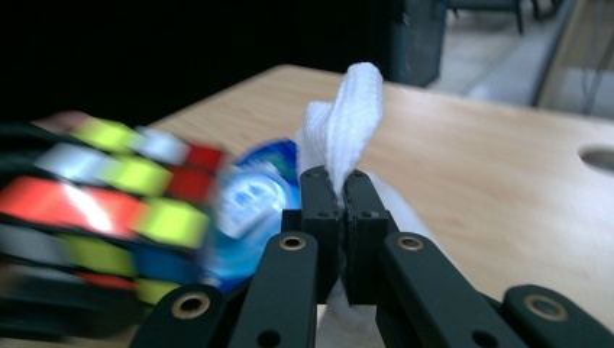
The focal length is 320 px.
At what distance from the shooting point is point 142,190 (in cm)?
10.7

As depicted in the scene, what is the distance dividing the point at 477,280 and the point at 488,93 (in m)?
1.961

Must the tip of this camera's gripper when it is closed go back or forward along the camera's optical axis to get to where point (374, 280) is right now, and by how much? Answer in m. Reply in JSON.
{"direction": "back", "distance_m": 0.035}

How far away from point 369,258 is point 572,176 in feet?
1.074

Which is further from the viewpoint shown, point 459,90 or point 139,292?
point 459,90

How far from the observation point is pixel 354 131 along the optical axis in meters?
0.102

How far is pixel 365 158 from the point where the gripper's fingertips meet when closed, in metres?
0.260

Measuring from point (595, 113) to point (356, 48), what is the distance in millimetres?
1003

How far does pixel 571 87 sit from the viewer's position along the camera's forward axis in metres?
1.291

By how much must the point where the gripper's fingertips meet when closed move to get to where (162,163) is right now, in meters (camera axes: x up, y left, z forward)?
(0.011, 0.064, 0.008)

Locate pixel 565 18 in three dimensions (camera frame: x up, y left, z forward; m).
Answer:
(0.606, -1.010, 1.218)

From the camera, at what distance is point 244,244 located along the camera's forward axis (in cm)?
25.1

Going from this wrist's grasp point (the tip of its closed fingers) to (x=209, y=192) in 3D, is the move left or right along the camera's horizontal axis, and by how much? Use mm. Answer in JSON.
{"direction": "left", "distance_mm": 44}

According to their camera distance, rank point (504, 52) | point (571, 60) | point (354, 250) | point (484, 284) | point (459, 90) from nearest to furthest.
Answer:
1. point (354, 250)
2. point (484, 284)
3. point (571, 60)
4. point (459, 90)
5. point (504, 52)

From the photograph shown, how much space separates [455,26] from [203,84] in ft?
9.441

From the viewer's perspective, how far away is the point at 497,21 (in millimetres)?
3058

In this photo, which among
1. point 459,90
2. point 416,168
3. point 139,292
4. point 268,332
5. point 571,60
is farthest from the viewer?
point 459,90

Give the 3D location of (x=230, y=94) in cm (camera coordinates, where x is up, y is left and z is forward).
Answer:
(14.5, 13.8, 57.8)

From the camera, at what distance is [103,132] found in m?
0.124

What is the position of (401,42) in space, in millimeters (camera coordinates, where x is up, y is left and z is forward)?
(607, -445, 1453)

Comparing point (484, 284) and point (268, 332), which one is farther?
point (484, 284)

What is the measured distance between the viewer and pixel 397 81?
5.101 ft

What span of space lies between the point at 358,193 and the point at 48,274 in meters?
0.102

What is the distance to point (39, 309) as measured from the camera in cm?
9.6

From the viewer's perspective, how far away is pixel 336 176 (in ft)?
0.322

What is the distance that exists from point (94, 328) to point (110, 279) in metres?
0.017
